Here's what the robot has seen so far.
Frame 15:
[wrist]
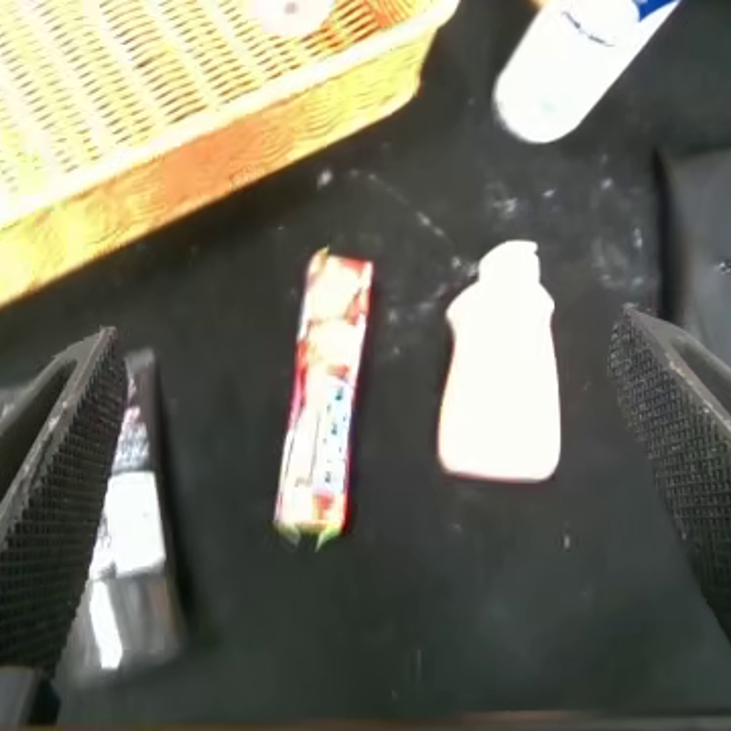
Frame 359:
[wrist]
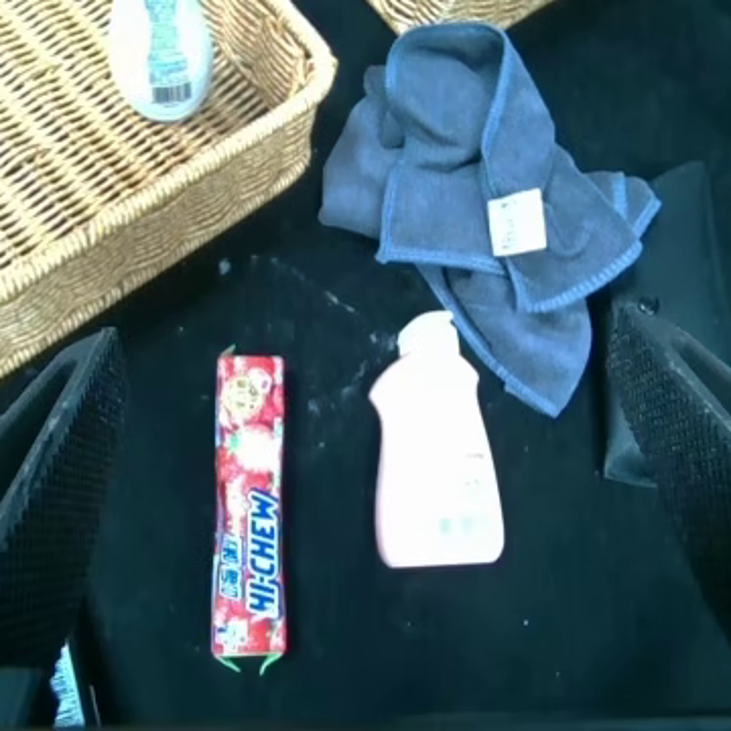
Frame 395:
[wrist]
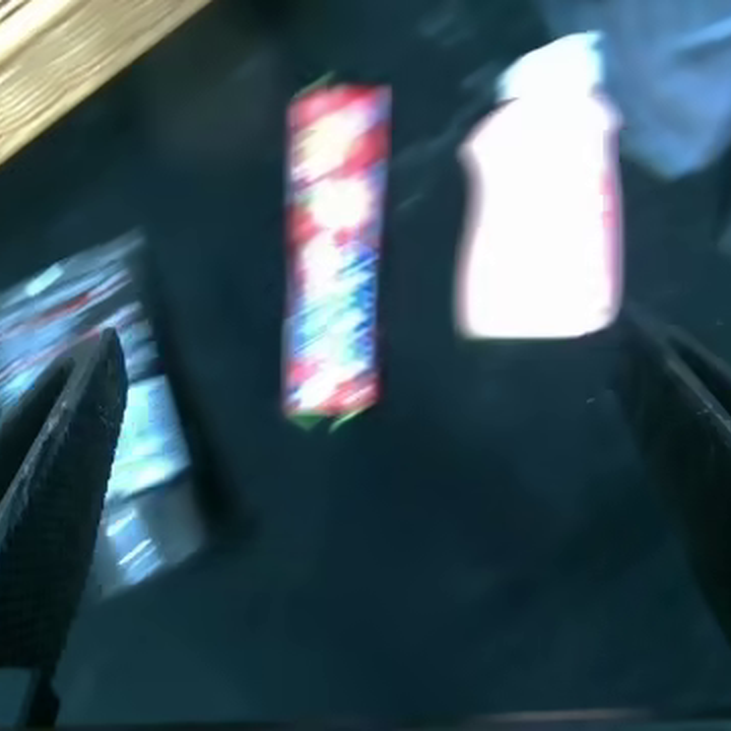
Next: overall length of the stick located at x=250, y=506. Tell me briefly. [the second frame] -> It's 125 millimetres long.
